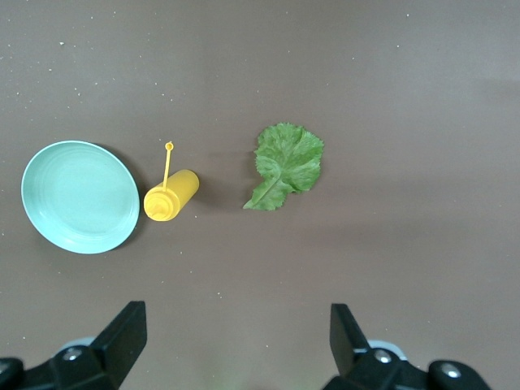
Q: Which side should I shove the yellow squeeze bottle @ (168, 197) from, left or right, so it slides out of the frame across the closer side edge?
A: right
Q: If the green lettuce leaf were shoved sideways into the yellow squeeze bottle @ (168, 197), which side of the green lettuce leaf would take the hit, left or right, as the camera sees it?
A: left
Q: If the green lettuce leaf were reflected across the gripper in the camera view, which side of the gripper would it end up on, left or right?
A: left
